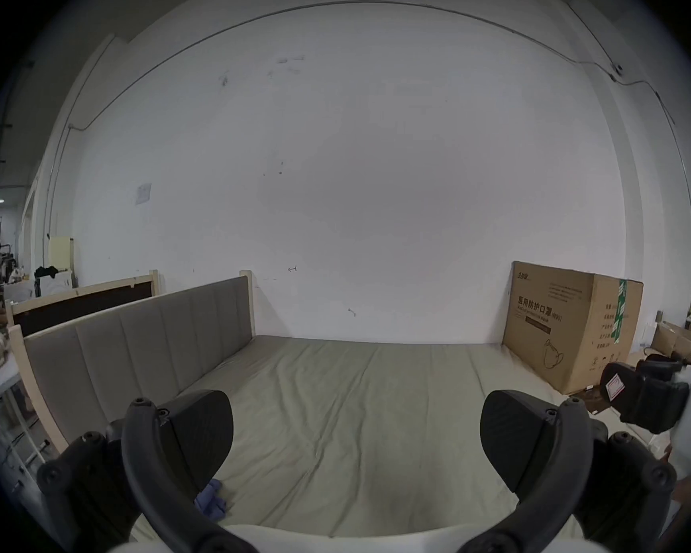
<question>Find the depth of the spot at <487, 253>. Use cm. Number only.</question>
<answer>108.5</answer>
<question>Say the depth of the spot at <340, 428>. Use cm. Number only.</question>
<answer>54.5</answer>
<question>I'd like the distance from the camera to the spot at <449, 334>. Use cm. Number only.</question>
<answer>115.7</answer>
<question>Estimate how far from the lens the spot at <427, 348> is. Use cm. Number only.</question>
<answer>109.7</answer>
